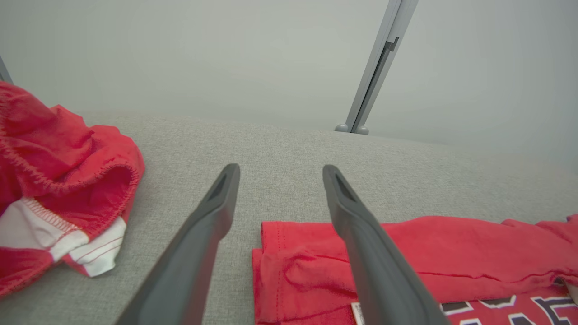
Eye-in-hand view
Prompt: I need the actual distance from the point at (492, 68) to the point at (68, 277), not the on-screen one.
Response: The Euclidean distance from the point at (492, 68) to the point at (68, 277) measures 36.4 inches.

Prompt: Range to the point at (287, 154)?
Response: The picture puts the point at (287, 154) at a depth of 11.9 inches.

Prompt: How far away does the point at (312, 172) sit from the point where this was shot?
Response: The picture puts the point at (312, 172) at a depth of 10.8 inches.

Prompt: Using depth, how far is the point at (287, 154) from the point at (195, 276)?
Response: The estimated distance from the point at (195, 276) to the point at (287, 154) is 9.7 inches.

